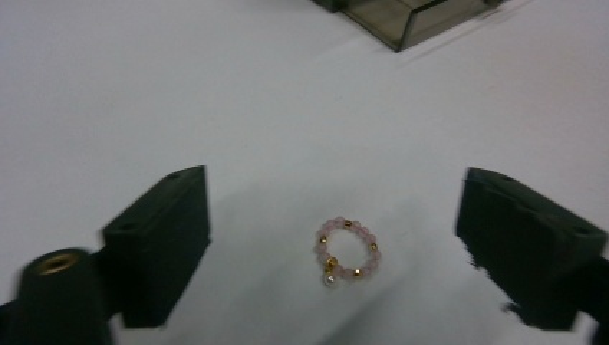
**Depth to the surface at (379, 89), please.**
roughly 0.202 metres

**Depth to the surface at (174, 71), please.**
roughly 0.206 metres

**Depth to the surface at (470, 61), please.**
roughly 0.225 metres

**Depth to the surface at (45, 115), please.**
roughly 0.179 metres

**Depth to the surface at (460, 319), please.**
roughly 0.124 metres

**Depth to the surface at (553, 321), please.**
roughly 0.066 metres

